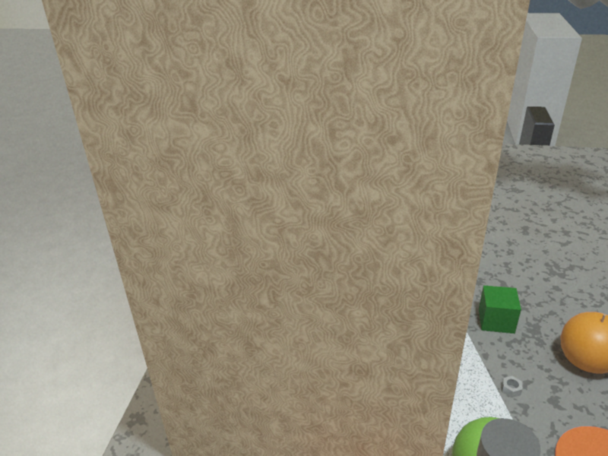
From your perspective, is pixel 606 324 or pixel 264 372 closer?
pixel 264 372

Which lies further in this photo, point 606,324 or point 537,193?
point 537,193

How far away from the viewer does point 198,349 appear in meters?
0.424

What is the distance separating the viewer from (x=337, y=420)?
1.363 ft

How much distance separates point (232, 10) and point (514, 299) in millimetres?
527

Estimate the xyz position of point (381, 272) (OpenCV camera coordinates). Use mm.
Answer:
(46, 26, 322)

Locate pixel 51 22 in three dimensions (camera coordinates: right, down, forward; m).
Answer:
(-0.140, -0.114, 0.302)

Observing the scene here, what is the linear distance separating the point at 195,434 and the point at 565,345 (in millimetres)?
410

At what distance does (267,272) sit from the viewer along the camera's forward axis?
13.90 inches

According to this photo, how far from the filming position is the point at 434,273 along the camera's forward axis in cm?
31.0

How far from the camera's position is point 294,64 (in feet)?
0.881

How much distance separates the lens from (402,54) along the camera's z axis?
0.815ft

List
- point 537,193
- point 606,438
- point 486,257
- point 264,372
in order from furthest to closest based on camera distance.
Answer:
1. point 537,193
2. point 486,257
3. point 606,438
4. point 264,372

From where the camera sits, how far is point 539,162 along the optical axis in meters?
1.028

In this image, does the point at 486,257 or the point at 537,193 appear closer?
the point at 486,257

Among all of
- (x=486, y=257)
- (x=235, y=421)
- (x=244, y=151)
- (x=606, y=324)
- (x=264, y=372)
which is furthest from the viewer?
(x=486, y=257)

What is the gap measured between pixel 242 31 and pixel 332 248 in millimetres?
132

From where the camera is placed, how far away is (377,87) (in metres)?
0.261

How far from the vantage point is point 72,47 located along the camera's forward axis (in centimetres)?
30.6

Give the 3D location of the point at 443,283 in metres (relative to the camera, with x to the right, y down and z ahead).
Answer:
(0.080, 0.032, 0.312)

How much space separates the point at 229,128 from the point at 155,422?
15.71 inches

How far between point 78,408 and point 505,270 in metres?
1.316

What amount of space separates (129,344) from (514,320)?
55.59 inches
